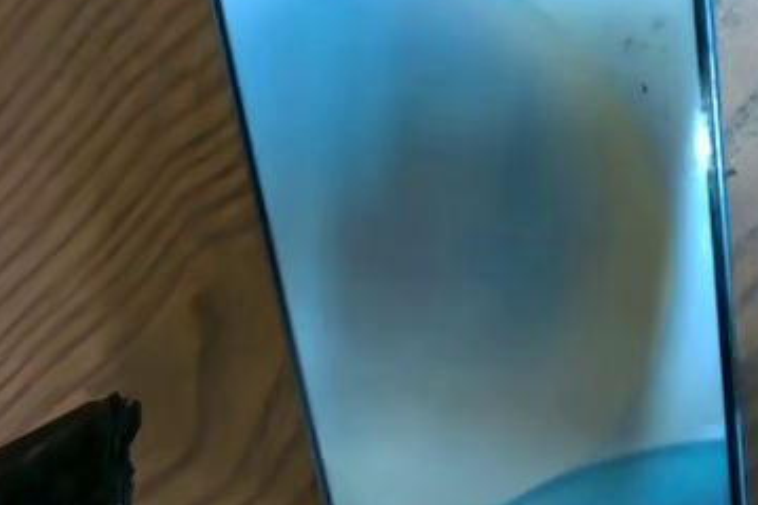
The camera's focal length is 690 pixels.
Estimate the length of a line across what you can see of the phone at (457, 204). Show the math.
True size ≈ 7.4 cm
Edges: (263, 218), (722, 185)
Apparent size = √((722 − 263)² + (218 − 185)²) = 460 px
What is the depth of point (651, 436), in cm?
11.3
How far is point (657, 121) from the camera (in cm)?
10.0
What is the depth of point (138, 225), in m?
0.13
